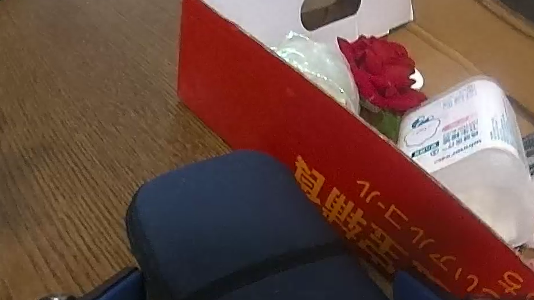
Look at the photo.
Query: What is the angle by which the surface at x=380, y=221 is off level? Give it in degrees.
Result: approx. 87°
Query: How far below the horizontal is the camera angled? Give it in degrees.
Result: approx. 46°
